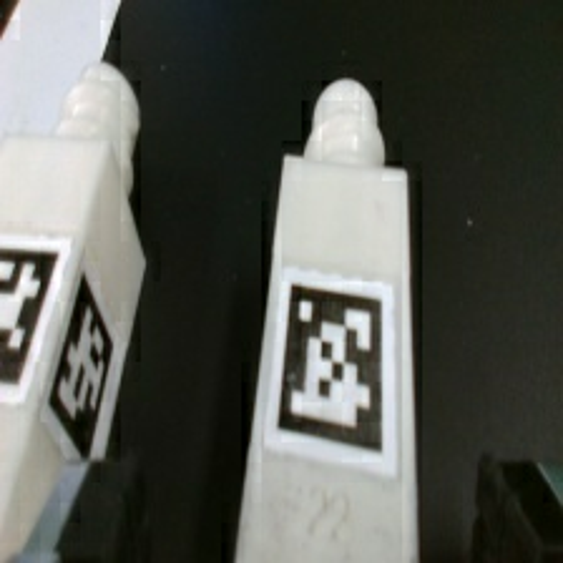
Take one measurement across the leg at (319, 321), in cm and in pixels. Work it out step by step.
True size ≈ 2.9 cm
Edges: (267, 321), (410, 321)
Size in the image = 410 − 267 = 143 px
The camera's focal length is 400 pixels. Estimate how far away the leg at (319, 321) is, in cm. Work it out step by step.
Distance = focal length × true size / size in the image = 400 × 2.9 / 143 = 8.1 cm
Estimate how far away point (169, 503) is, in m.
0.10
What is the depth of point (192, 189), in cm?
13.6
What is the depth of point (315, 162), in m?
0.10
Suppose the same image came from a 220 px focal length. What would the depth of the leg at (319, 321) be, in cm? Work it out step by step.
Distance = focal length × true size / size in the image = 220 × 2.9 / 143 = 4.5 cm
